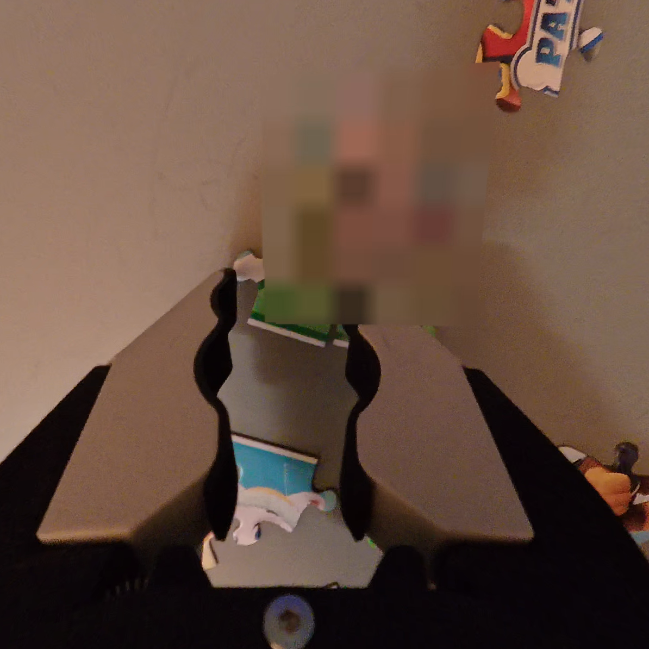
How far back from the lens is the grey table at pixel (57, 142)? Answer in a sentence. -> The distance between the lens and the grey table at pixel (57, 142) is 13.8 centimeters.
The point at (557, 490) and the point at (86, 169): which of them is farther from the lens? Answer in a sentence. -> Of the pair the point at (557, 490) and the point at (86, 169), the one farther out is the point at (86, 169).
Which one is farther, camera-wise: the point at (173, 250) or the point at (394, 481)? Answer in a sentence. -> From the camera's viewpoint, the farther of the point at (173, 250) and the point at (394, 481) is the point at (173, 250).
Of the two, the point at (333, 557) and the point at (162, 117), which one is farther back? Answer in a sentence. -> Of the point at (333, 557) and the point at (162, 117), the one sitting further away is the point at (333, 557).
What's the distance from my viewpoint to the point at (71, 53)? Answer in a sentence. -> The point at (71, 53) lies at roughly 13.5 centimeters from the camera.
